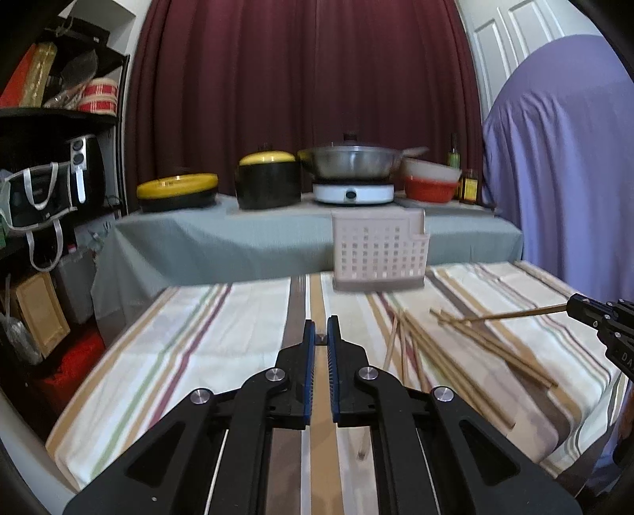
camera to the cream cloth seen at (222, 317) distance pls
I need it in cm.

Approximately 38.1 cm.

Find out if the point at (459, 176) is farther than 90 cm from the camera
(Y/N)

N.

Please estimate how far the beige lattice holder seen at (380, 254) lies from the cream cloth seen at (222, 317). I need it in cm.

Best guess: 30.1 cm.

Distance of the beige lattice holder seen at (380, 254) from the lens, in cm?

The depth is 43.2 cm.

Tell me how far into the scene the point at (415, 354) sits, measured from the camera. I need it in cm.

About 28.1 cm from the camera.

depth from camera for the point at (499, 276)
I need it in cm.

Close to 48.0 cm.

What's the z-distance of the point at (255, 77) from the camera, in cm?

The depth is 83.6 cm.

For the log: distance between the point at (415, 354) and the point at (463, 353), in cm?

7.1 cm or so.

